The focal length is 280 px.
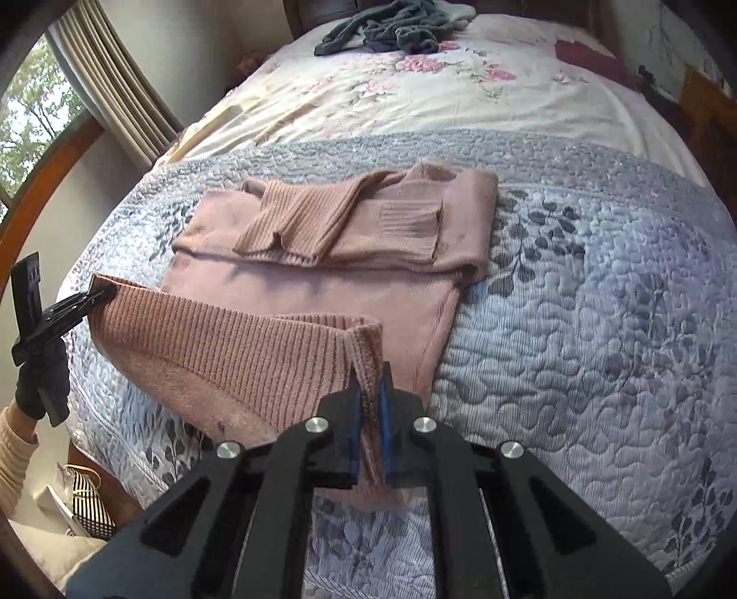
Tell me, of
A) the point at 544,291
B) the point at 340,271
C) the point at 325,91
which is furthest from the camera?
the point at 325,91

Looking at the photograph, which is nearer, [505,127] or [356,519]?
[356,519]

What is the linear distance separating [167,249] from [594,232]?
2.265ft

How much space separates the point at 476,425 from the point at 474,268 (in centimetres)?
14.7

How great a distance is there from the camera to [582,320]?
20.9 cm

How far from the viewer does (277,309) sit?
31.7cm

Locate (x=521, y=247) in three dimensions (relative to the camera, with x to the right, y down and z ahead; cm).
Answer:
(16.1, -5.9, 26.6)

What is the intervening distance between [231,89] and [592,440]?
229.6cm

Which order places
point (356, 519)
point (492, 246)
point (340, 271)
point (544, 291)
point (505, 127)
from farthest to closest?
point (505, 127)
point (340, 271)
point (492, 246)
point (544, 291)
point (356, 519)

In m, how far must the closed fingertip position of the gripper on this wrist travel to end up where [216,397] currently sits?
0.10

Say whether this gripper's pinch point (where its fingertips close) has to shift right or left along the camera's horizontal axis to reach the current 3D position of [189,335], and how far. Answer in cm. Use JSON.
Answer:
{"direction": "left", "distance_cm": 12.1}

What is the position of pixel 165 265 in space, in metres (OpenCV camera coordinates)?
(-0.370, -0.068, 0.412)

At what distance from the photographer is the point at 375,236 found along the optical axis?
1.055 ft

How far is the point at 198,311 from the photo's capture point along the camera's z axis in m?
0.17

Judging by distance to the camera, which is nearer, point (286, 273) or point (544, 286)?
point (544, 286)

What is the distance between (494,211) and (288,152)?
43.0 cm

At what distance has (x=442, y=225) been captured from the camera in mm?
300

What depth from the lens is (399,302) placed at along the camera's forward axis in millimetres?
277

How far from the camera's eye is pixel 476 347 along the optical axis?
0.23 metres

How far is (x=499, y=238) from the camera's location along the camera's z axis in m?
0.28

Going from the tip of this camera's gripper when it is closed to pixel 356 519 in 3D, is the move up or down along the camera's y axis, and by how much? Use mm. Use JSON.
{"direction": "down", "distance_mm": 153}

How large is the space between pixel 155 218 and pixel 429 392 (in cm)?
70.8

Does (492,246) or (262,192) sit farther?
(262,192)

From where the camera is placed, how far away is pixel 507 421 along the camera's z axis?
19.2cm

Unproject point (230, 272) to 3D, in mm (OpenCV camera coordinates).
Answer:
(-199, -43, 369)

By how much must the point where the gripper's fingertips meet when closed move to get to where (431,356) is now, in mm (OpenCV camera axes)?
(51, 9, 101)

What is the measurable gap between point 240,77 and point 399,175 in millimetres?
1899
